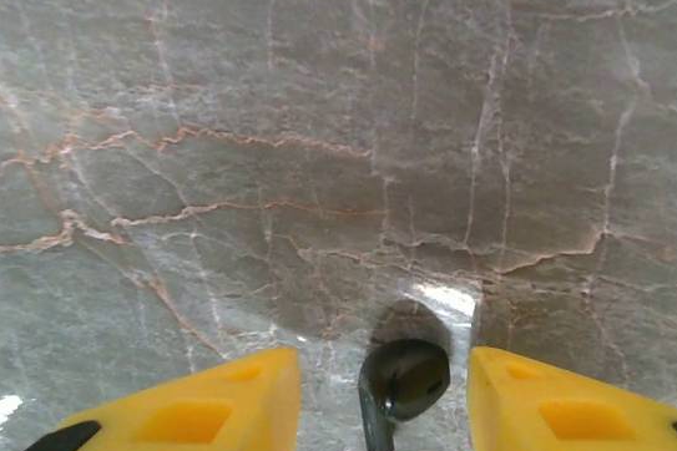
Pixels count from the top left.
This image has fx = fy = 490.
<question>How broad is the black earbud @ (405, 376) (inches)? Tell me briefly.</question>
<answer>Looks like 0.5 inches.</answer>
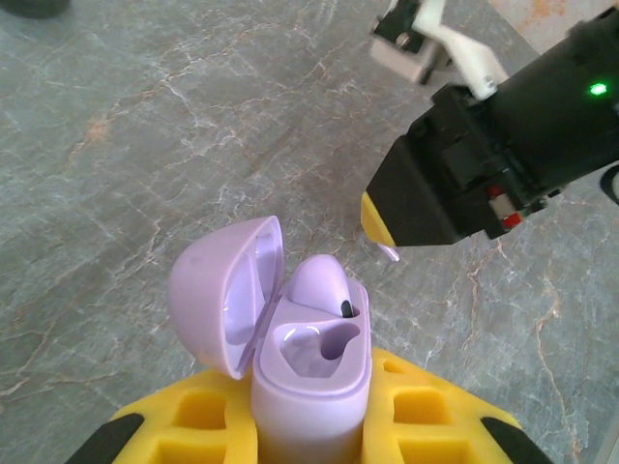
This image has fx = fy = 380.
<question>How broad is the earbud @ (319, 282) (inches)? Tell me briefly.</question>
<answer>Looks like 0.5 inches.</answer>
